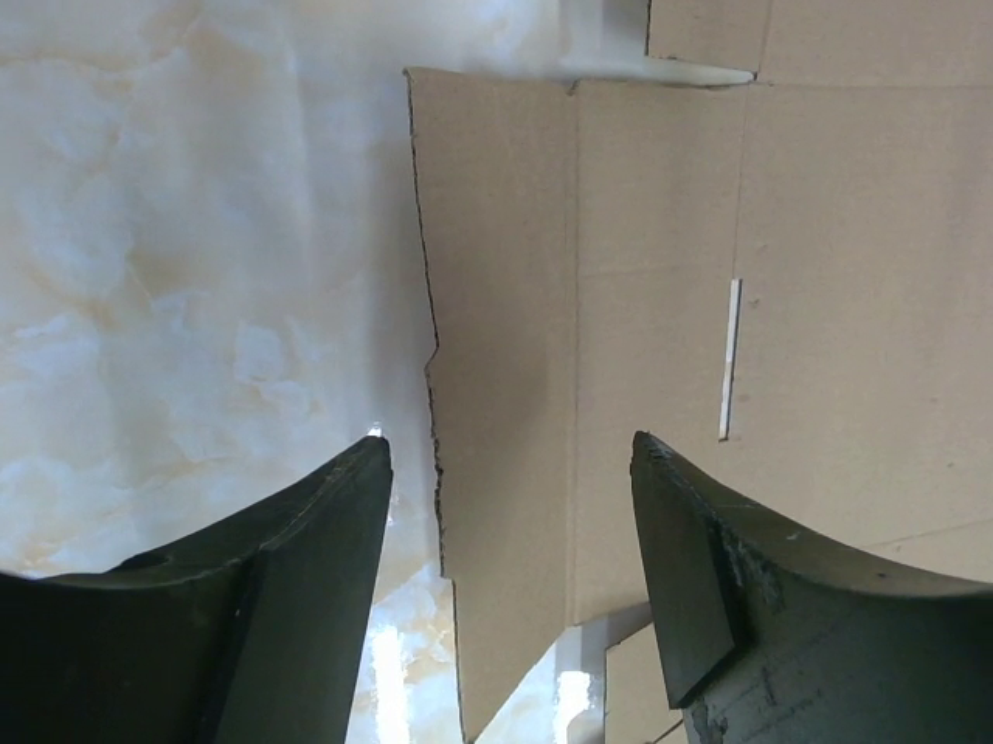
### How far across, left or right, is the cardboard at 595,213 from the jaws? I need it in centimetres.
Right 2.6 centimetres

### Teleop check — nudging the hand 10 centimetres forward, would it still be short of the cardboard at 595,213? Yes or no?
No

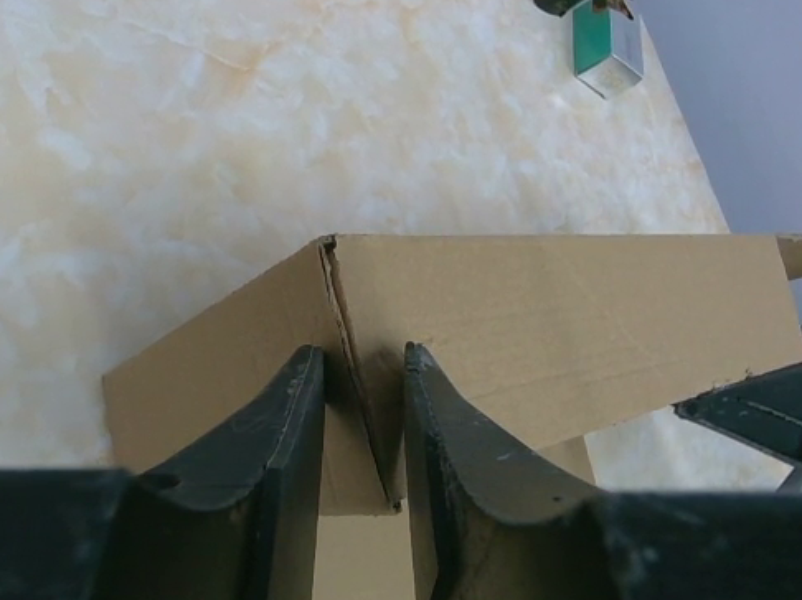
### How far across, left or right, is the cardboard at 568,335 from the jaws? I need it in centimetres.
Right 6.1 centimetres

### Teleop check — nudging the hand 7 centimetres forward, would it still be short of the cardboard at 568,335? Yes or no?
No

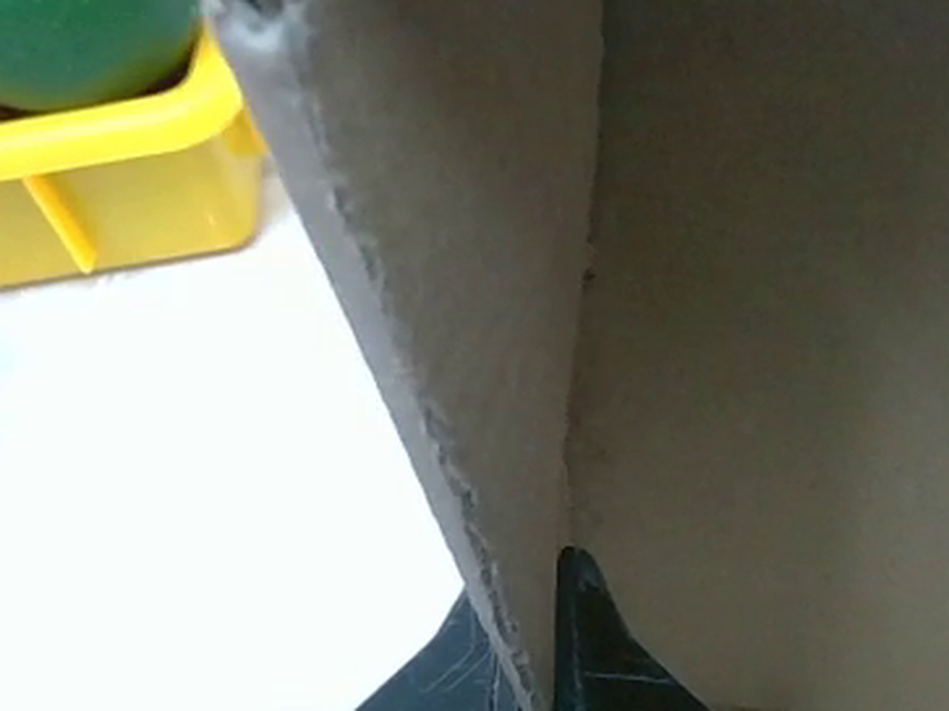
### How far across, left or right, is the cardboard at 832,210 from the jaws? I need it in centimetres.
Right 3.9 centimetres

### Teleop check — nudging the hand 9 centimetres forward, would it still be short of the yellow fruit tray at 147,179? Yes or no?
Yes

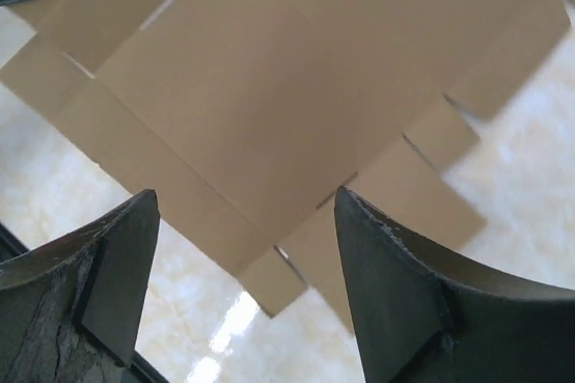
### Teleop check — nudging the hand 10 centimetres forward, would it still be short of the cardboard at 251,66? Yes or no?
Yes

